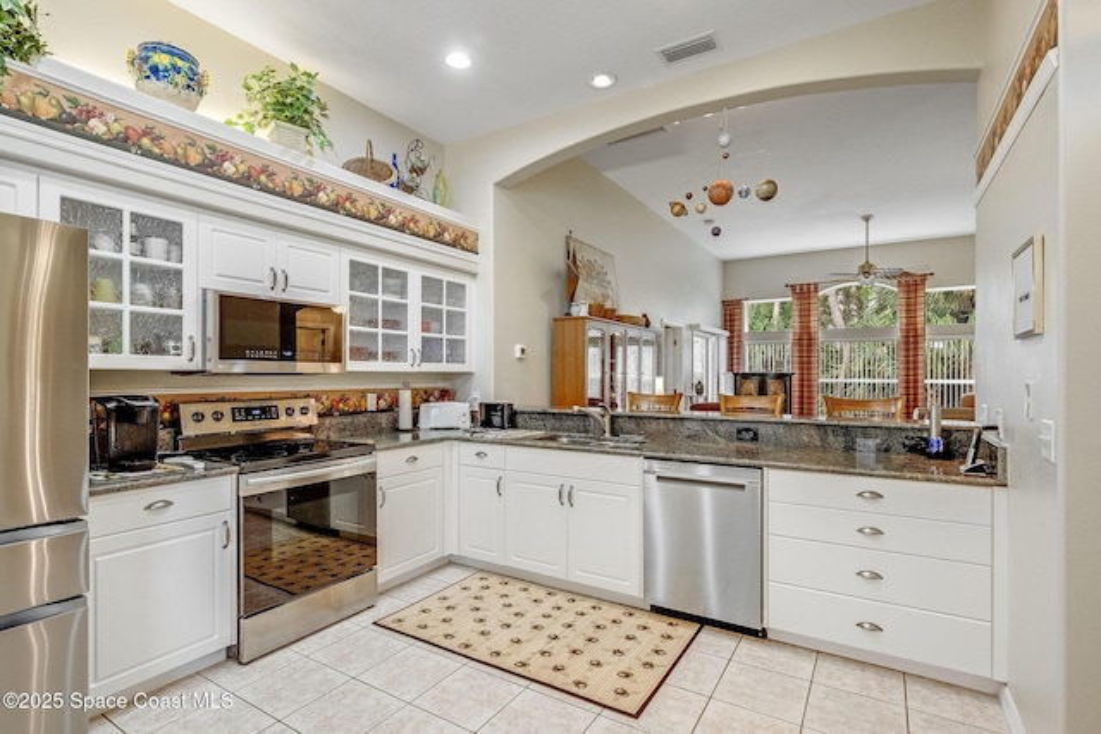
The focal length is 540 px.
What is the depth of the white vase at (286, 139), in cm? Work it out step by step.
Edge pixels: (267, 133), (310, 147)
Physical size ≈ 25.4 cm
Size in the image = √((310 − 267)² + (147 − 133)²) = 45 px
Depth = focal length × physical size ÷ size in the image = 540 × 25.4 ÷ 45 = 304.8 cm
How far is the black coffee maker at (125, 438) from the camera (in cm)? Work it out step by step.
Edge pixels: (125, 396), (125, 471)
Physical size ≈ 31.1 cm
Size in the image = 471 − 396 = 75 px
Depth = focal length × physical size ÷ size in the image = 540 × 31.1 ÷ 75 = 223.9 cm
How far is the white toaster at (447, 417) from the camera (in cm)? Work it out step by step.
Edge pixels: (417, 416), (470, 414)
Physical size ≈ 38.0 cm
Size in the image = √((470 − 417)² + (416 − 414)²) = 53 px
Depth = focal length × physical size ÷ size in the image = 540 × 38.0 ÷ 53 = 387.2 cm
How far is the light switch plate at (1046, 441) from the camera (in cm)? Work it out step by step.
Edge pixels: (1046, 419), (1047, 462)
Physical size ≈ 12.2 cm
Size in the image = √((1047 − 1046)² + (462 − 419)²) = 43 px
Depth = focal length × physical size ÷ size in the image = 540 × 12.2 ÷ 43 = 153.2 cm
